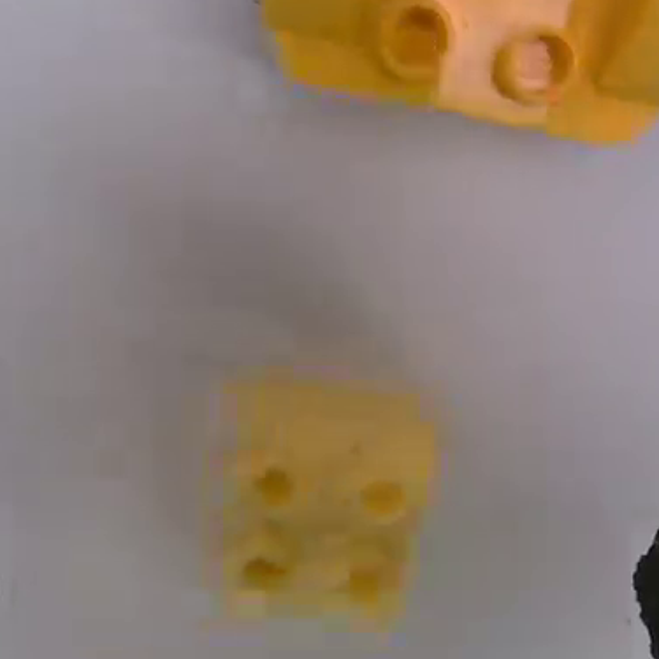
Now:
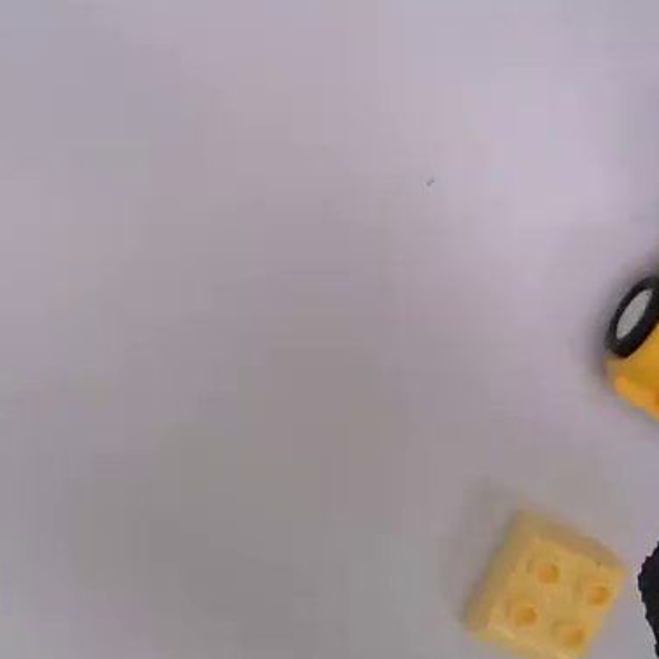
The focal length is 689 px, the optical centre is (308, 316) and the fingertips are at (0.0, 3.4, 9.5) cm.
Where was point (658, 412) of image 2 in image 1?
[379, 85]
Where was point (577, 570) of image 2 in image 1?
[322, 468]
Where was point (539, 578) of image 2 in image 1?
[259, 500]
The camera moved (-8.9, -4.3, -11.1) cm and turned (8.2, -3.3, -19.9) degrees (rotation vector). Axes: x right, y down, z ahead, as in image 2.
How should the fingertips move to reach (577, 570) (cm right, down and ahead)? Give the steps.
Same point in image 1: (322, 468)
Lens distortion: small
Corrected for the turn = (322, 468) rotated by (-8.2, 3.3, 19.9) degrees = (290, 576)
Disparity in x = 290 − 577 = -287 px
Pixels from centre = 290 − 308 = -18 px
Depth = (focal length × move right − pixels from centre × move ahead) ÷ disparity = (689 × (-8.9) − (-18) × (-11.1)) ÷ (-287) = (-6132.1 − 199.8) ÷ (-287) = -6331.9 ÷ (-287) = 22.1 cm
Right of the camera = (x − centre x) × depth ÷ focal length = (577 − 308) × 22.1 ÷ 689 = 8.6 cm
Down from the camera = (y − centre y) × depth ÷ focal length = (570 − 316) × 22.1 ÷ 689 = 8.1 cm
From the fingertips = (right, down, depth) − fingertips = (8.6, 8.1, 22.1) − (0.0, 3.4, 9.5) = (8.6, 4.7, 12.6) cm
Between the fingers? no
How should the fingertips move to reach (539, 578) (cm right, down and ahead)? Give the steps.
Same point in image 1: (259, 500)
Lens distortion: small
Corrected for the turn = (259, 500) rotated by (-8.2, 3.3, 19.9) degrees = (217, 585)
Disparity in x = 217 − 539 = -322 px
Pixels from centre = 217 − 308 = -91 px
Depth = (focal length × move right − pixels from centre × move ahead) ÷ disparity = (689 × (-8.9) − (-91) × (-11.1)) ÷ (-322) = (-6132.1 − 1010.1) ÷ (-322) = -7142.2 ÷ (-322) = 22.2 cm
Right of the camera = (x − centre x) × depth ÷ focal length = (539 − 308) × 22.2 ÷ 689 = 7.4 cm
Down from the camera = (y − centre y) × depth ÷ focal length = (578 − 316) × 22.2 ÷ 689 = 8.4 cm
From the fingertips = (right, down, depth) − fingertips = (7.4, 8.4, 22.2) − (0.0, 3.4, 9.5) = (7.4, 5.0, 12.7) cm
Between the fingers? no
